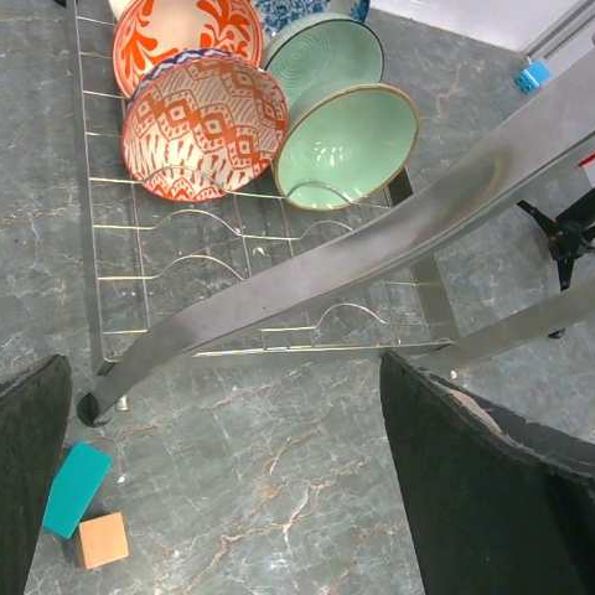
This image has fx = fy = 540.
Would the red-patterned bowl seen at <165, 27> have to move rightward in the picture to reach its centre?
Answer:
Yes.
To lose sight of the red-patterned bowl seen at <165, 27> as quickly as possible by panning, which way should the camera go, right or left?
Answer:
Right.
